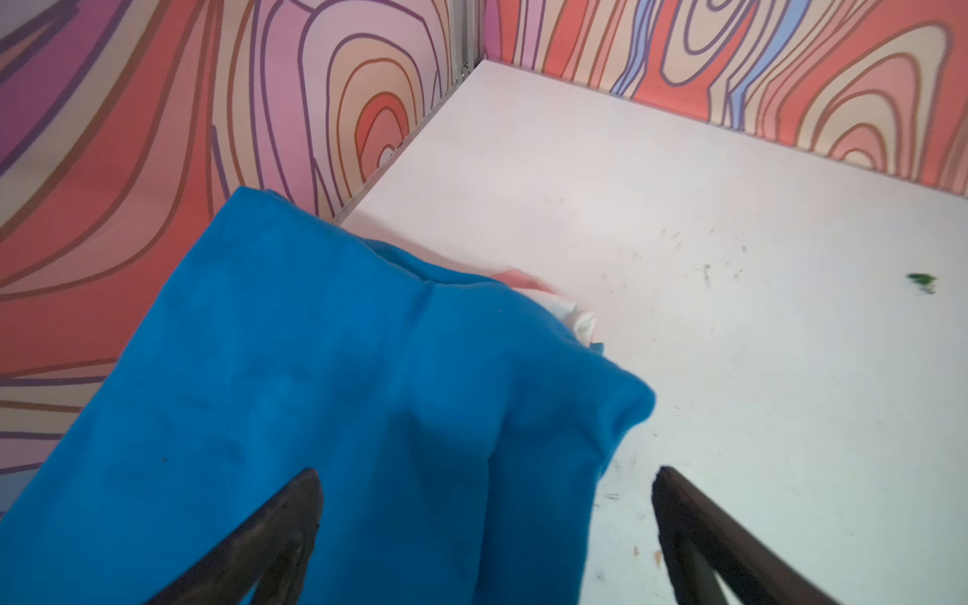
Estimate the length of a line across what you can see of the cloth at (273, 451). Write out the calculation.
True span ≈ 20.7 cm
Edge pixels: (103, 385), (582, 571)
Apparent span = √((582 - 103)² + (571 - 385)²) = 514 px
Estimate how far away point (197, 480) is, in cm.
13.9
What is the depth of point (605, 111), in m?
0.397
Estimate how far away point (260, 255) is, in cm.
17.2
